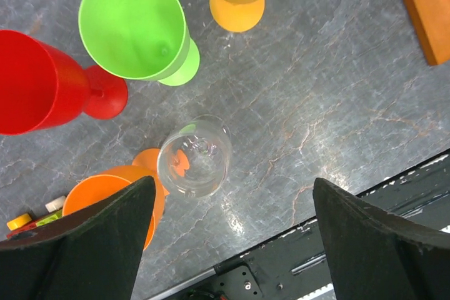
A person stands opposite the camera, facing it. Is 'reach left from the green cup at (139, 44)' the right advice for getting the red cup at (32, 89)? Format: JSON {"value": "no"}
A scanner reads this picture one horizontal line at a time, beginning with the top line. Which of the orange cup at (237, 14) or the red cup at (32, 89) does it reach first? Format: JSON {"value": "the orange cup"}
Suppose the picture is mirrored left-to-right. Is the red cup at (32, 89) then to the right or left of the green cup at (139, 44)? Format: JSON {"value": "right"}
A graduated filter darkens the photo progressively toward its bottom edge. Which of the red cup at (32, 89) or the orange cup at (237, 14) gets darkened more? Format: JSON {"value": "the red cup"}
